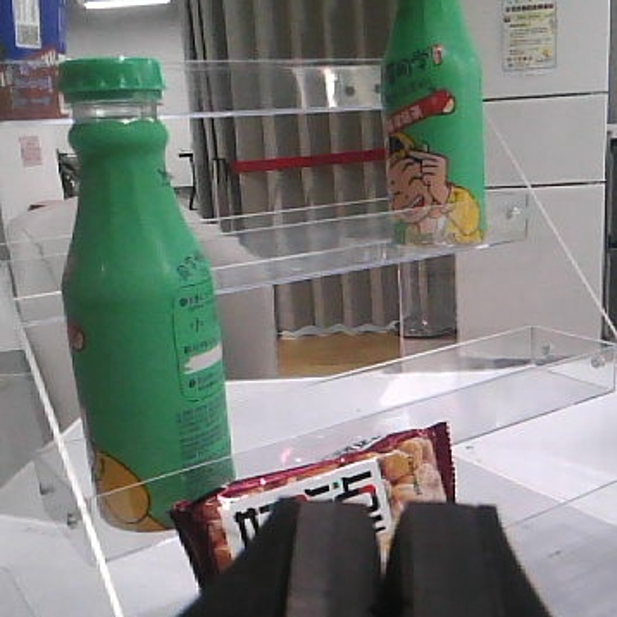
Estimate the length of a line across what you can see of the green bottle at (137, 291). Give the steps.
True span ≈ 6.2 cm
Edges: (63, 302), (210, 281)
Span in pixels = sqrt((210 - 63)^2 + (302 - 281)^2) = 148 px
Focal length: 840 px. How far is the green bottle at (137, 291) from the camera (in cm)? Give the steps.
Depth = focal length * true span / span in pixels = 840 * 6.2 / 148 = 35.2 cm
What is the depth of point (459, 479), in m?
0.674
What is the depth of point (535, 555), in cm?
55.1
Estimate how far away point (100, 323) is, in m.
0.359
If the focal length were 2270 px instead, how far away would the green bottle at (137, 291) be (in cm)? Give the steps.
Depth = focal length * true span / span in pixels = 2270 * 6.2 / 148 = 95.1 cm
